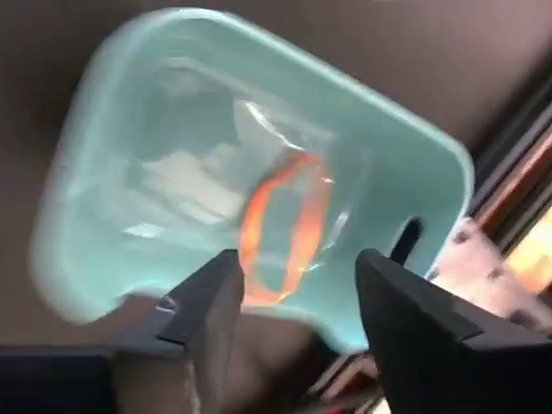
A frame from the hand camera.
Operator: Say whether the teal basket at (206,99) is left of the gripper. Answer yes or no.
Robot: yes
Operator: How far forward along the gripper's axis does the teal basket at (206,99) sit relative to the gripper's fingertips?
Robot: 83 mm
